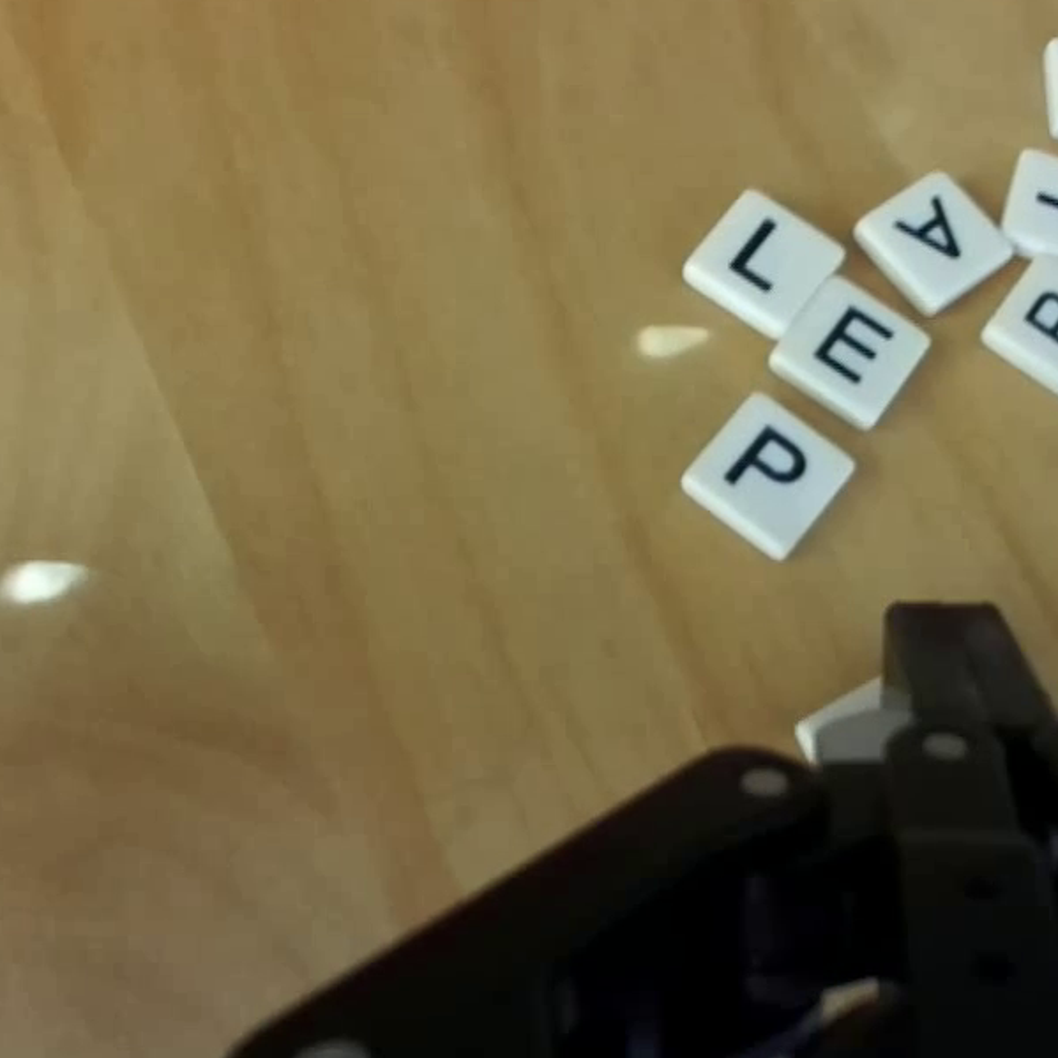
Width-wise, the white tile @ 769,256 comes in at 1.8 cm.
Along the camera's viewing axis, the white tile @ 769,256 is 19.8 cm out.
